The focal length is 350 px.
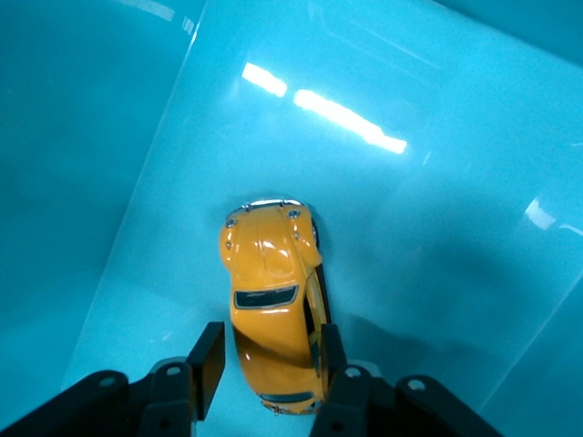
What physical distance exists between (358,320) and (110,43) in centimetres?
17.0

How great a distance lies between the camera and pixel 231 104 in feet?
0.599

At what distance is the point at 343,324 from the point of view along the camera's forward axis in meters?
0.189

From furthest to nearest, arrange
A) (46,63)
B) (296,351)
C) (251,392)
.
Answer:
(251,392), (296,351), (46,63)

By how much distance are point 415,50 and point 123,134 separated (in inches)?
5.69

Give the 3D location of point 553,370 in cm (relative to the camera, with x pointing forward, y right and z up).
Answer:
(16.8, 12.4, -7.1)

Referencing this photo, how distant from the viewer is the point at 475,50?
0.515 ft

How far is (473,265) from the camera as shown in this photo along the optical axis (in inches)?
6.73

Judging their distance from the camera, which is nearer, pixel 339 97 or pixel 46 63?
pixel 46 63

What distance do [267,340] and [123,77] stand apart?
0.434ft

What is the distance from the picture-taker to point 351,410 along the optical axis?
9.2 cm

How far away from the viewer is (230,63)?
0.179 m

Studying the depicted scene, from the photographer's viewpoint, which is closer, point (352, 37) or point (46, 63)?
point (46, 63)

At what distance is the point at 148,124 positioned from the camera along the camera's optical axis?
18.3 centimetres

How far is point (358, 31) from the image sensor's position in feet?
0.544

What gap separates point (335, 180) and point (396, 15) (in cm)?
8.1

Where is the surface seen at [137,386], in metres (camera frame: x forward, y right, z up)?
(0.115, -0.052, -0.054)

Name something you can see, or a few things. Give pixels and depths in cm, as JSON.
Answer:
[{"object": "yellow beetle car", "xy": [272, 314], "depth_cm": 15.3}]
